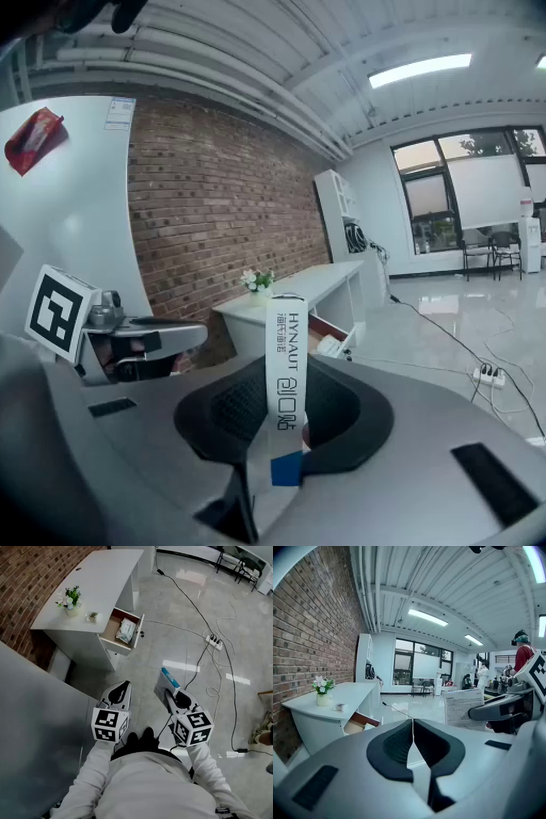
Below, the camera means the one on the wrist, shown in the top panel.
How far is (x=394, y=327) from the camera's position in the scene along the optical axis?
1.304 metres

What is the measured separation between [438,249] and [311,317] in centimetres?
304.6

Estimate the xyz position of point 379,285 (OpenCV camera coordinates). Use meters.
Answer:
(1.287, 0.148, 1.694)

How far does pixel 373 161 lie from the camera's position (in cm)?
229.0

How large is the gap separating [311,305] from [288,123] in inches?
82.32

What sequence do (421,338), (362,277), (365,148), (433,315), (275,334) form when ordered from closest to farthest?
(275,334) < (421,338) < (433,315) < (362,277) < (365,148)

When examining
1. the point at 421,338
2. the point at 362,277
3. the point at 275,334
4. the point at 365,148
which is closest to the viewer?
the point at 275,334

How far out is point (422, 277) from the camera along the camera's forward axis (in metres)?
2.206

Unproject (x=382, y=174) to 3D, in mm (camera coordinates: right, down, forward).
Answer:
(1936, -1799, 2276)

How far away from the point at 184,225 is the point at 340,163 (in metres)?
3.172

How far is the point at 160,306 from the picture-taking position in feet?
2.645

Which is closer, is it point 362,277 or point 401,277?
point 362,277

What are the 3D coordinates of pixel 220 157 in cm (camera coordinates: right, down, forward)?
(-43.0, -89.9, 109.7)

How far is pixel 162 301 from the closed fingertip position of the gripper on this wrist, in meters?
0.950

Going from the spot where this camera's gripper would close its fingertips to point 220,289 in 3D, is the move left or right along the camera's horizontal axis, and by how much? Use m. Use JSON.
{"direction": "left", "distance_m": 0.359}

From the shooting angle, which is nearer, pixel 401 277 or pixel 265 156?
pixel 265 156

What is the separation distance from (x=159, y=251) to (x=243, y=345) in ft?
2.360

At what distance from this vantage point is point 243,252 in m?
1.212

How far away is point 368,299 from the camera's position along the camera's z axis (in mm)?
1818

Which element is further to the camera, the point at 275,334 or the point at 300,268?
the point at 300,268

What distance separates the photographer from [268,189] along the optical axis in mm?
1432

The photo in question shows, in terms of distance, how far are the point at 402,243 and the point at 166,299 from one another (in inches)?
131.96

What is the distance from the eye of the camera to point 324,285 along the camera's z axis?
2.896ft

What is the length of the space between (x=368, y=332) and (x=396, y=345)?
0.345 metres

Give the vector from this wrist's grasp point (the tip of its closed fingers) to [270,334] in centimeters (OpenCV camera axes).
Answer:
(-0.7, -2.0, -1.9)

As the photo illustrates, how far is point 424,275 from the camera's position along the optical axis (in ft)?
7.116

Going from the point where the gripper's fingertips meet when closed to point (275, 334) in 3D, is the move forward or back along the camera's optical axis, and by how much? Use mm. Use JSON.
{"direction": "back", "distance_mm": 19}
